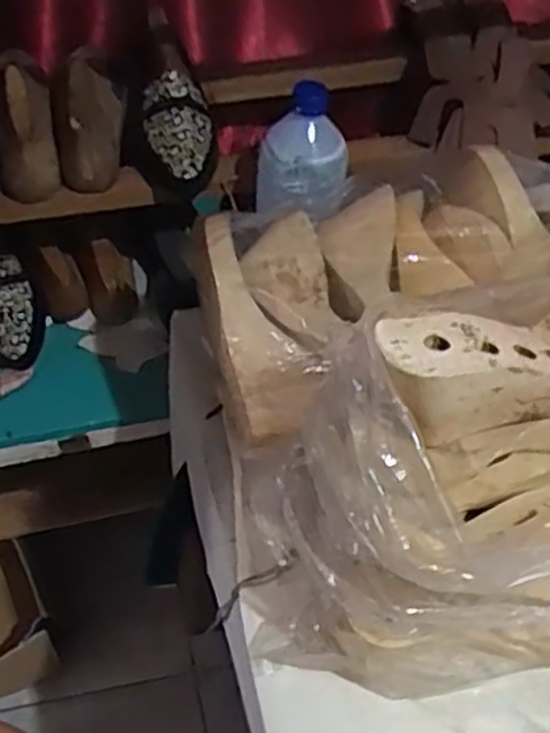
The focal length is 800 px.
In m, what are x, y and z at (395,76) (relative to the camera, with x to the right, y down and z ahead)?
(0.145, -0.345, 1.012)

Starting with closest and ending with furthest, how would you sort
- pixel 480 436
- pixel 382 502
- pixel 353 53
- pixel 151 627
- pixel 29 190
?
pixel 382 502, pixel 480 436, pixel 29 190, pixel 353 53, pixel 151 627

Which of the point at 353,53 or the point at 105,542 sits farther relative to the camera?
the point at 105,542

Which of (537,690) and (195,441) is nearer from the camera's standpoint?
(537,690)

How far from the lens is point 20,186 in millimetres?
780

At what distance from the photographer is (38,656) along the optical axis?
1155 mm

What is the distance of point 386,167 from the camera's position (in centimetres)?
89.4

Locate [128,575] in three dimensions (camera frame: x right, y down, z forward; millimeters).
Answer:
(-232, 331, 1235)

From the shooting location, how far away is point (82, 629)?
121.1 centimetres

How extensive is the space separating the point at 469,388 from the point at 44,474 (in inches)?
36.96

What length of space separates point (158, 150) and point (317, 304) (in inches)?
10.45

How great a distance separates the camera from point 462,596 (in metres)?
0.472

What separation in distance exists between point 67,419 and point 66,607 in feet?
1.545

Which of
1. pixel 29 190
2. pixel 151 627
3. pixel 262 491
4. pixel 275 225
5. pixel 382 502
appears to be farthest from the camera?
pixel 151 627

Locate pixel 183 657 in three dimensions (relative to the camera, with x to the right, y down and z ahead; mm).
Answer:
(-146, 465, 1236)

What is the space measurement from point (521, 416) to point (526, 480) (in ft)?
0.263

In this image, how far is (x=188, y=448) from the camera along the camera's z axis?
869 mm

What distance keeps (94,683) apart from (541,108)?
1009 mm

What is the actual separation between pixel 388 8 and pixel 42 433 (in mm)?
658

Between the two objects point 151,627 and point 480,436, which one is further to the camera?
point 151,627

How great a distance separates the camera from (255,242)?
0.691m

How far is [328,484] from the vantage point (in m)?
0.493

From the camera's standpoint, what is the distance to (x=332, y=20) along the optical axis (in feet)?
3.440
